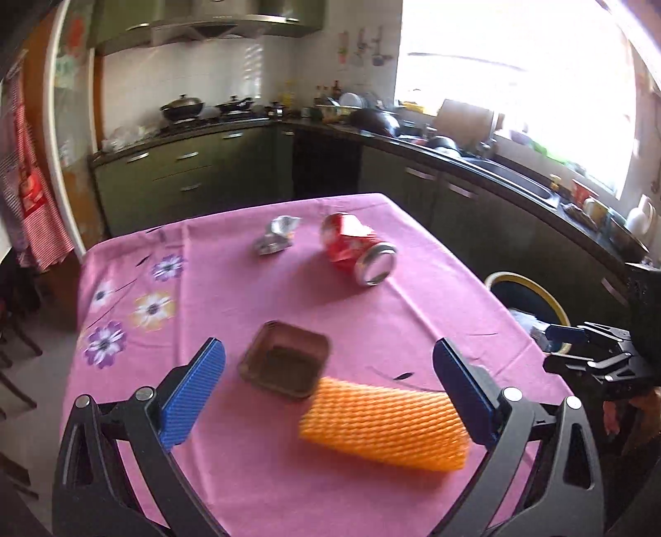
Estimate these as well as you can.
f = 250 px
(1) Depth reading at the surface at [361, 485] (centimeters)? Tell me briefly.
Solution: Measured from the camera, the surface at [361, 485] is 14.4 centimeters away.
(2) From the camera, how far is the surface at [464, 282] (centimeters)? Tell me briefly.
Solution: The surface at [464, 282] is at a depth of 34.9 centimeters.
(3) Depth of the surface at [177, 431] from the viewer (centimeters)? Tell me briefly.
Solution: The surface at [177, 431] has a depth from the camera of 6.1 centimeters.
